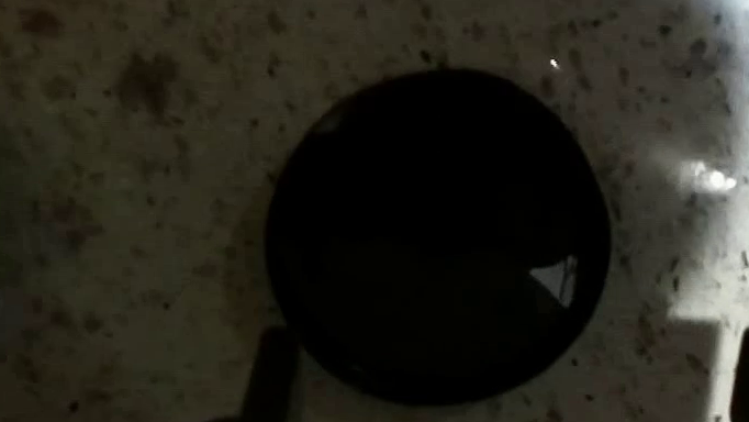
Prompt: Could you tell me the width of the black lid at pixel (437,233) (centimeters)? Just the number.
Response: 8

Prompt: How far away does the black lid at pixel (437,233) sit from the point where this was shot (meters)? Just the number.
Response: 0.18

